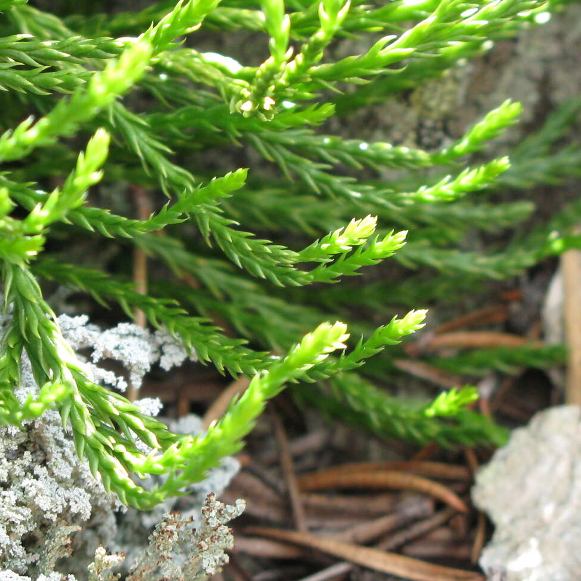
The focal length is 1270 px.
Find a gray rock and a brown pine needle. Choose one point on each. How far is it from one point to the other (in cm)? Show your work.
Gray rock: at (561, 498), depth ≈ 15.3 cm
Brown pine needle: at (369, 556), depth ≈ 15.2 cm
Difference across the image ≈ 2.4 cm
Depth difference = 15.3 - 15.2 = 0.1 cm
Distance = sqrt(difference across the image^2 + depth difference^2) = sqrt(2.4^2 + 0.1^2) = 2.4 cm
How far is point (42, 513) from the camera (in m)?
0.13
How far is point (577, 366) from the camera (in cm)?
16.9
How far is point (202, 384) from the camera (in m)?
0.17
